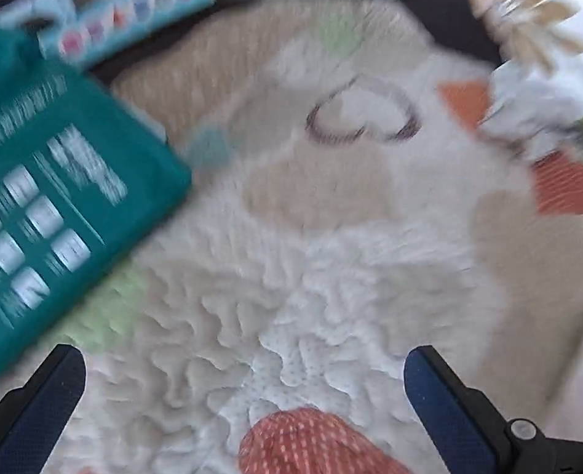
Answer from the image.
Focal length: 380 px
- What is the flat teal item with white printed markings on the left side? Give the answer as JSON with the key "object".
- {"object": "printed package"}
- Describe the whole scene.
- A gripper's two dark fingers reach in over a pale quilted fabric decorated with heart shapes in reddish, beige and other colours. A teal package with white printing lies at the left, and a blurry white item sits near the top right. The picture is somewhat blurred, especially away from the fabric at the bottom.
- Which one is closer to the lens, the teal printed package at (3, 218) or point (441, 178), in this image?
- The teal printed package at (3, 218) is nearer the lens.
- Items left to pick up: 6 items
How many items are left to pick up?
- There are 6 items left to pick up.
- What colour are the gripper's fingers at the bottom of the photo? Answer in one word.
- Black
